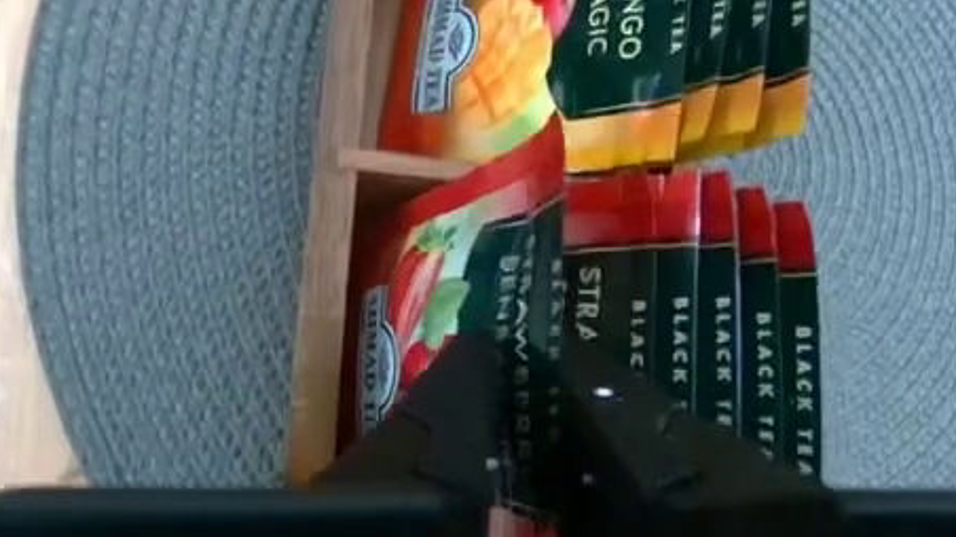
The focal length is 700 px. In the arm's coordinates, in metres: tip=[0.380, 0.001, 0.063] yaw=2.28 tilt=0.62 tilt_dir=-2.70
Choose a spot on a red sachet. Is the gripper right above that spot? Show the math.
Red sachet: pixel (512, 303)
Going straight down, the gripper lands at: (448, 367)
Error right in the picture ≈ -0.004 m
Error up in the picture ≈ 0.006 m
Picture right, in the arm's axes = (cos(yaw), sin(yaw)) = (cos(2.28), sin(2.28)) = (-0.651, 0.759)
Picture up, in the arm's axes = (-sin(yaw), cos(yaw)) = (-0.759, -0.651)
Move = error right × picture right + error up × picture up = -0.004 × (-0.651, 0.759) + 0.006 × (-0.759, -0.651) = (-0.002, -0.007) m
Target = tip + move = (0.380, 0.001) + (-0.002, -0.007) = (0.378, -0.006) m
Distance to move = √((-0.002)² + (-0.007)²) = 0.007 m
Lined up (within 0.02 m)? 0.007 < 0.02, so yes
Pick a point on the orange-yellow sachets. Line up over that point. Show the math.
Orange-yellow sachets: pixel (635, 26)
Going straight down, the gripper lands at: (448, 367)
Error right in the picture ≈ 0.021 m
Error up in the picture ≈ 0.056 m
Picture right, in the arm's axes = (cos(yaw), sin(yaw)) = (cos(2.28), sin(2.28)) = (-0.651, 0.759)
Picture up, in the arm's axes = (-sin(yaw), cos(yaw)) = (-0.759, -0.651)
Move = error right × picture right + error up × picture up = 0.021 × (-0.651, 0.759) + 0.056 × (-0.759, -0.651) = (-0.056, -0.021) m
Target = tip + move = (0.380, 0.001) + (-0.056, -0.021) = (0.324, -0.020) m
Distance to move = √((-0.056)² + (-0.021)²) = 0.060 m
Lined up before moving (within 0.02 m)? 0.060 ≥ 0.02, so no
